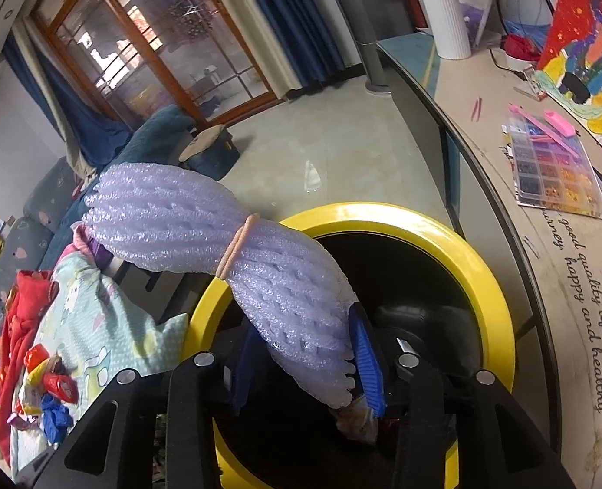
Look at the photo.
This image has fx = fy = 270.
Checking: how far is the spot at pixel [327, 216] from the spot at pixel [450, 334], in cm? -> 15.5 centimeters
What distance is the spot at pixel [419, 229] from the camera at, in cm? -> 19.3 centimeters
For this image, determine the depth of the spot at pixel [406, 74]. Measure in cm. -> 52.5 centimeters
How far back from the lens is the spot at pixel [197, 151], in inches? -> 53.7 inches
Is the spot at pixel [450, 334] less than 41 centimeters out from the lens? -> Yes
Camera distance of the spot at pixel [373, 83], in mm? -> 1352 millimeters
